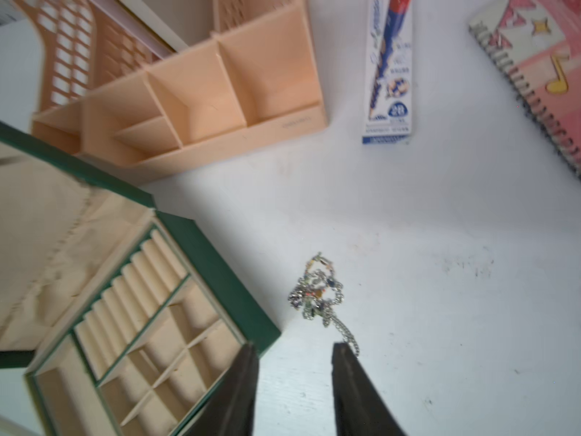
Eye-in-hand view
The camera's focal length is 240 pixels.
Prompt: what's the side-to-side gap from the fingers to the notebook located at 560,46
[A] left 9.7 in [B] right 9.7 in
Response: B

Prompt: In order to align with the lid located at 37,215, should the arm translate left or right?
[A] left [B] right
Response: A

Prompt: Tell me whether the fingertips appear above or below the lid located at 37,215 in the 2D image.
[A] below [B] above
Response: A

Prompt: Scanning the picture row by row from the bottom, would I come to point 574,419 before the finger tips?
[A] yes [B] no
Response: A

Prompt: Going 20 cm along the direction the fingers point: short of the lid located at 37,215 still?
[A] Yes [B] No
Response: B

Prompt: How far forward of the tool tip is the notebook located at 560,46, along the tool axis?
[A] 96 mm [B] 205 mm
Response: B

